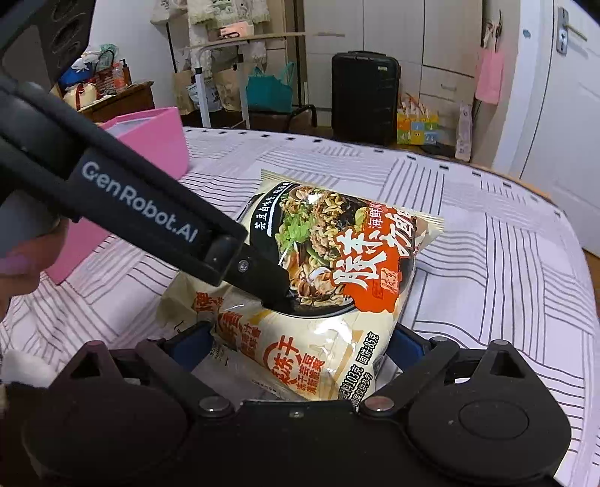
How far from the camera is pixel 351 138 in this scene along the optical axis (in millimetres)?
1507

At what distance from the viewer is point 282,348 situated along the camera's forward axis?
10.8 centimetres

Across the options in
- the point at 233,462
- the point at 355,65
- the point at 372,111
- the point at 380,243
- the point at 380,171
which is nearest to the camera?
the point at 233,462

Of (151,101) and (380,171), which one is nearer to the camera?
(380,171)

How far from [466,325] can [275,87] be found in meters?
1.577

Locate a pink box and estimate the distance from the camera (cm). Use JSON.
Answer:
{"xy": [150, 150], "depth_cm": 31.5}

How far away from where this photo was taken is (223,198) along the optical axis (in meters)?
0.320

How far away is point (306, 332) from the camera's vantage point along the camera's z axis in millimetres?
108

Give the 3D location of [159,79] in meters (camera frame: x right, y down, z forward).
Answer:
(-0.971, -1.293, 1.504)

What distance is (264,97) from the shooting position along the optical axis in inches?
53.81

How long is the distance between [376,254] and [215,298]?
0.077 metres

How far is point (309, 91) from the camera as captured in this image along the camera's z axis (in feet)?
5.016

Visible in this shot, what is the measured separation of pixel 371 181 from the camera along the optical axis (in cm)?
32.7

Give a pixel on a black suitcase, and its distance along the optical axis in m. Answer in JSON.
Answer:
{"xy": [364, 97], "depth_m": 1.299}

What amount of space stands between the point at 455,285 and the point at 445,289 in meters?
0.011

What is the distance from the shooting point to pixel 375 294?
0.116 m

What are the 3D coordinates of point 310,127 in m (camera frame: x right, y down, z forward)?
(0.094, -0.882, 1.697)

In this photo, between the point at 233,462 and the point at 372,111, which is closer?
the point at 233,462

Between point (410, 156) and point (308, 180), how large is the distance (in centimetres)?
18.1
